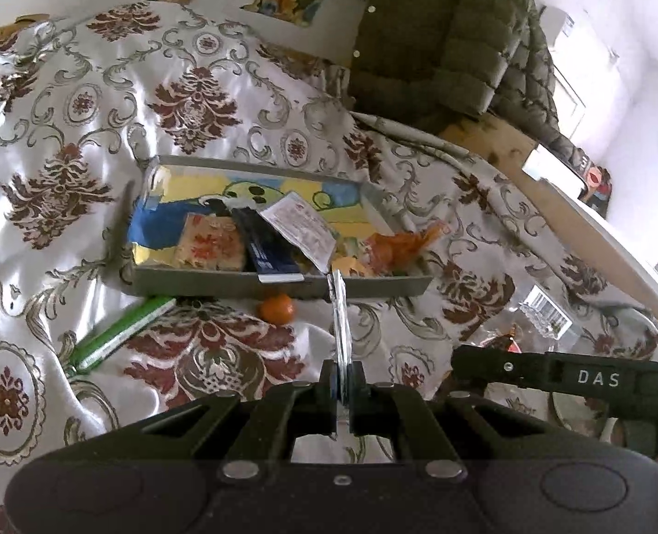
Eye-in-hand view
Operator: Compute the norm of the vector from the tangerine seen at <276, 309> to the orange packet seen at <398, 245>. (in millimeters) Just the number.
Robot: 195
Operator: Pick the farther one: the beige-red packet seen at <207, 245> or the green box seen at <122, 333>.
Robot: beige-red packet
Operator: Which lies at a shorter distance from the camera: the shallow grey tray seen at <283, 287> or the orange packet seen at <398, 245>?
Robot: shallow grey tray
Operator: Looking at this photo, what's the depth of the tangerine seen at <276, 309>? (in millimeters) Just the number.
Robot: 337
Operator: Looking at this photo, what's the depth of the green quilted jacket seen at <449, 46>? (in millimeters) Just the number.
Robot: 647
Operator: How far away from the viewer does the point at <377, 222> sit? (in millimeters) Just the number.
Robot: 547
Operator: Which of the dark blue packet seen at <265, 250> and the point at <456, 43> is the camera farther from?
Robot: point at <456, 43>
